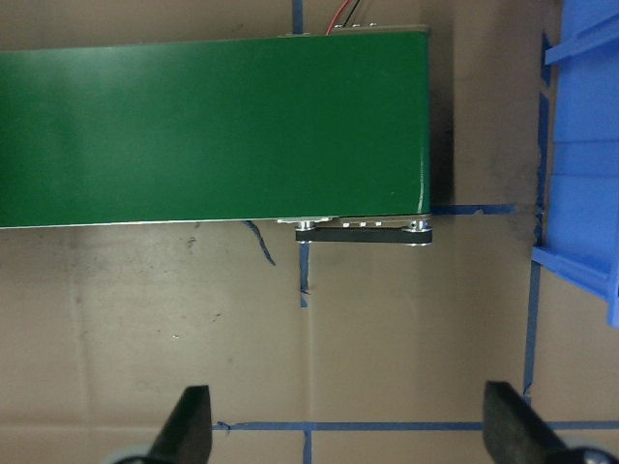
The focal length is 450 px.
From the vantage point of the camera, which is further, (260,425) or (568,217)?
(260,425)

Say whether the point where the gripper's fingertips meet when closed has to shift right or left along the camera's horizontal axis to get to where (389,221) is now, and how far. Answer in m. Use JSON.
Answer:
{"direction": "right", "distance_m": 0.055}

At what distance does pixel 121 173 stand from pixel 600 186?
1.306 ft

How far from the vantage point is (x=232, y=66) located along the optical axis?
37.5 cm

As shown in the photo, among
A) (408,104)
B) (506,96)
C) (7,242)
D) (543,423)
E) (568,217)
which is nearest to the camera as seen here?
(543,423)

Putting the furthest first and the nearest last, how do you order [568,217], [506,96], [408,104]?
1. [506,96]
2. [568,217]
3. [408,104]

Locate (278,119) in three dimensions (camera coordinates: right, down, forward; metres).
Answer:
(-0.028, -0.096, 0.382)

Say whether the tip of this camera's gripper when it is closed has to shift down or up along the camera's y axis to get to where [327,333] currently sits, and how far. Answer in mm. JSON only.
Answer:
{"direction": "down", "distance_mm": 51}

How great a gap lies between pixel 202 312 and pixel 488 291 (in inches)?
11.96

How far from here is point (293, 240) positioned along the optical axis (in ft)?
1.54

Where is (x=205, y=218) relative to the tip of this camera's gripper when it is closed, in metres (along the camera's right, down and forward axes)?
(-0.105, -0.069, 0.234)

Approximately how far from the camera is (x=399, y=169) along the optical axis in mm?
385

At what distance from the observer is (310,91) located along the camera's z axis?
37.7cm

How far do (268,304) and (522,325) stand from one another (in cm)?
27.0

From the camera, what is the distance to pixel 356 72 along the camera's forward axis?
0.37 meters

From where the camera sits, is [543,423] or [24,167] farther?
[24,167]

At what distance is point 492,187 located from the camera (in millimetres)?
453

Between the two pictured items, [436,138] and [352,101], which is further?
[436,138]

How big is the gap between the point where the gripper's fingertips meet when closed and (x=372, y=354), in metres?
0.34

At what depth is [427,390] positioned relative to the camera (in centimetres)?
49.0

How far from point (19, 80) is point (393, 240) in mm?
348

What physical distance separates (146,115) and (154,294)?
0.20 metres

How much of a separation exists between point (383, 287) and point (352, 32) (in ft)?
0.82

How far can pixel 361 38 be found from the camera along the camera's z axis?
0.37 m

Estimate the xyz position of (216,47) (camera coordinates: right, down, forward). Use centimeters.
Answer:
(-7.9, -15.3, 37.3)

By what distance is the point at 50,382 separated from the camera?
1.644 ft

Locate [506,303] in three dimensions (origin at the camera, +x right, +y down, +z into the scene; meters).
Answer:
(0.204, 0.075, 0.472)
